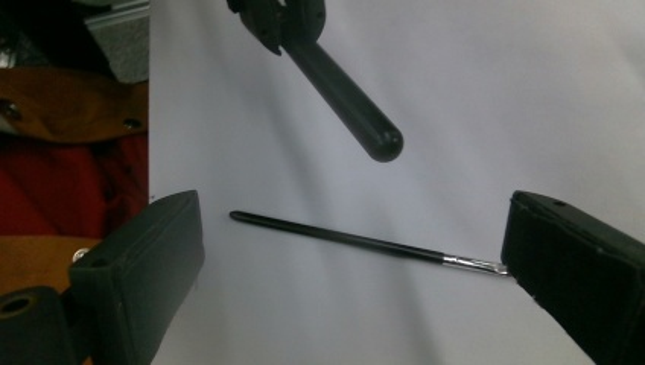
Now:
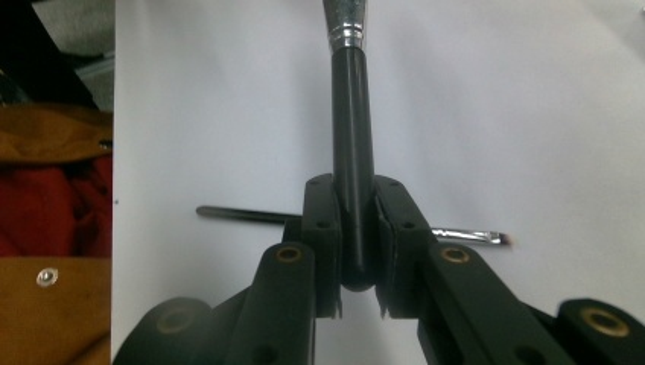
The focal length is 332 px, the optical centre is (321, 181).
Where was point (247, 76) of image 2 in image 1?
[283, 82]
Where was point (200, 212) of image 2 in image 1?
[233, 216]
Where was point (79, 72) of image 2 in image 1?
[87, 22]
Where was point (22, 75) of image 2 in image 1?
[42, 38]
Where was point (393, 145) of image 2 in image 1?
[420, 170]
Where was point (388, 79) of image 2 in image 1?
[421, 102]
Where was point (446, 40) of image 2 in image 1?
[481, 67]
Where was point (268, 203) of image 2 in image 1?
[299, 214]
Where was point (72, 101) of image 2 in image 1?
[90, 67]
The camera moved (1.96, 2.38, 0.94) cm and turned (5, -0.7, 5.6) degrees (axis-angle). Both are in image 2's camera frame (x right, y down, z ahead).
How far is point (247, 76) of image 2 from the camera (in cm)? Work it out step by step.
Same point in image 1: (283, 82)
Lens distortion: small
Corrected for the turn = (283, 82) rotated by (-5, 0.7, -5.6) degrees = (280, 117)
Parallax in y = 117 - 76 = 41 px
Pixels from centre = 117 - 181 = -64 px
Depth = (focal length * move down - pixels from centre * move ahead) / parallax = (332 * 2.38 - (-64) * 0.94) / 41 = (790.16 - (-60.16)) / 41 = 850.32 / 41 = 20.7 cm
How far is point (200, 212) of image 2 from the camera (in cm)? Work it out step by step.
Same point in image 1: (233, 216)
Lens distortion: small
Corrected for the turn = (233, 216) rotated by (-5, 0.7, -5.6) degrees = (241, 254)
Parallax in y = 254 - 212 = 42 px
Pixels from centre = 254 - 181 = 73 px
Depth = (focal length * move down - pixels from centre * move ahead) / parallax = (332 * 2.38 - 73 * 0.94) / 42 = (790.16 - 68.62) / 42 = 721.54 / 42 = 17.2 cm
